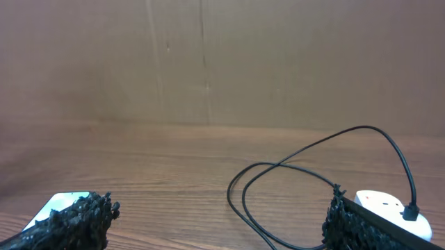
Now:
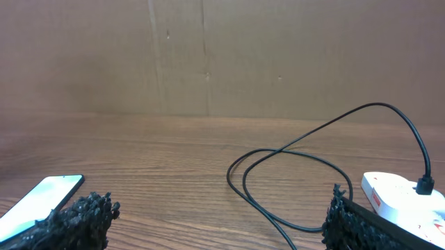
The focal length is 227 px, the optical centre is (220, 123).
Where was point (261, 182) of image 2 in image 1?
[260, 198]
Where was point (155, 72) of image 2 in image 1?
[156, 83]
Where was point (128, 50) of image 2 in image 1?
[129, 61]
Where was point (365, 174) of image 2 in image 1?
[357, 193]
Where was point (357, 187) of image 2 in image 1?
hidden
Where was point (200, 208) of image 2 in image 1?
[202, 227]
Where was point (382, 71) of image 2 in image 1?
[378, 83]
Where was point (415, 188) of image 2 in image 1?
[402, 213]
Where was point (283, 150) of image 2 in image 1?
[281, 164]
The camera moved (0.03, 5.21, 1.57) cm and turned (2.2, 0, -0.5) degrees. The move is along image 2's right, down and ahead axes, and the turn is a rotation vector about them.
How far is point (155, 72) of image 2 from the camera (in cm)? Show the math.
Match in image 1: (156, 83)
Lens distortion: small
Without the rotation = (156, 83) rotated by (-2.2, 0, 0.5) degrees = (157, 91)
Disparity in y = 91 − 72 = 19 px
Pixels from centre = 91 − 123 = -32 px
Depth = (focal length × move down − pixels from centre × move ahead) ÷ disparity = (227 × 5.21 − (-32) × 1.57) ÷ 19 = (1182.67 − (-50.24)) ÷ 19 = 1232.91 ÷ 19 = 64.9 cm
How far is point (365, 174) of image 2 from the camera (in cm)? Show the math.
Match in image 1: (357, 193)
Lens distortion: small
Without the rotation = (357, 193) rotated by (-2.2, 0, 0.5) degrees = (358, 204)
Disparity in y = 204 − 174 = 30 px
Pixels from centre = 204 − 123 = 81 px
Depth = (focal length × move down − pixels from centre × move ahead) ÷ disparity = (227 × 5.21 − 81 × 1.57) ÷ 30 = (1182.67 − 127.17) ÷ 30 = 1055.5 ÷ 30 = 35.2 cm
